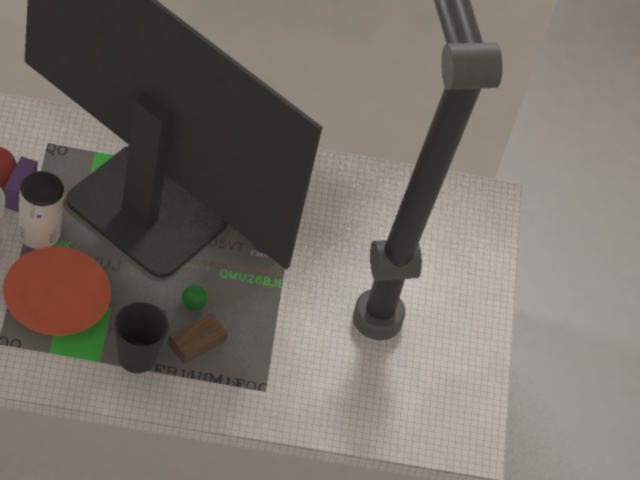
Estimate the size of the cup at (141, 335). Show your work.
Physical size: about 10.7 cm
Endpoints: (138, 302), (146, 371)
Size in the image = sqrt((146 - 138)^2 + (371 - 302)^2) = 69 px
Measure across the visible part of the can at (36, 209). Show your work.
Physical size: about 6.3 cm
Endpoints: (19, 208), (61, 211)
Size in the image = sqrt((61 - 19)^2 + (211 - 208)^2) = 42 px
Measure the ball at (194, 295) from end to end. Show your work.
Physical size: about 3.8 cm
Endpoints: (194, 285), (194, 310)
Size in the image = 310 - 285 = 25 px
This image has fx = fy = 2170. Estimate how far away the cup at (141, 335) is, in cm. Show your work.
Distance = focal length * physical size / size in the image = 2170 * 10.7 / 69 = 336.5 cm
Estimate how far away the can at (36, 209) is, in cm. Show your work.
Distance = focal length * physical size / size in the image = 2170 * 6.3 / 42 = 325.5 cm
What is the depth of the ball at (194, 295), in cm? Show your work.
Distance = focal length * physical size / size in the image = 2170 * 3.8 / 25 = 329.8 cm
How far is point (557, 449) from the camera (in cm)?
415.6
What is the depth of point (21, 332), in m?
3.264
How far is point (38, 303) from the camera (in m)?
3.293
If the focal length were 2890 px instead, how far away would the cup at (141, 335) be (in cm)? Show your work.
Distance = focal length * physical size / size in the image = 2890 * 10.7 / 69 = 448.2 cm
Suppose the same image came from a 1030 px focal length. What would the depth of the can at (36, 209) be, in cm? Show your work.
Distance = focal length * physical size / size in the image = 1030 * 6.3 / 42 = 154.5 cm
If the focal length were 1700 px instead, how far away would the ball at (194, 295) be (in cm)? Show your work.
Distance = focal length * physical size / size in the image = 1700 * 3.8 / 25 = 258.4 cm
